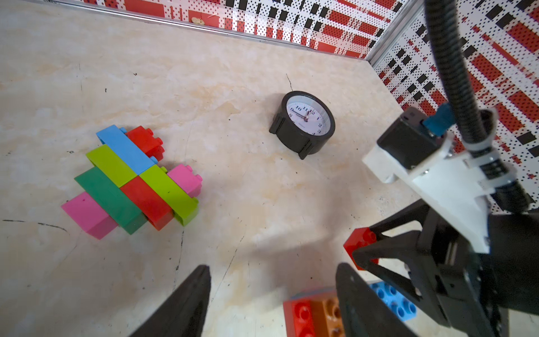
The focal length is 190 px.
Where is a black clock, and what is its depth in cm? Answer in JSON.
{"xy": [304, 122], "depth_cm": 33.2}
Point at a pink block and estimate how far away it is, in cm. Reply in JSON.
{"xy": [90, 216], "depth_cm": 16.6}
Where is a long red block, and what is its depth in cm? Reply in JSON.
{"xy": [362, 238], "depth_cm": 20.9}
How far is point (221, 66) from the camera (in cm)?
36.4
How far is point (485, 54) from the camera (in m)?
0.453
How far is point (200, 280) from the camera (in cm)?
8.3
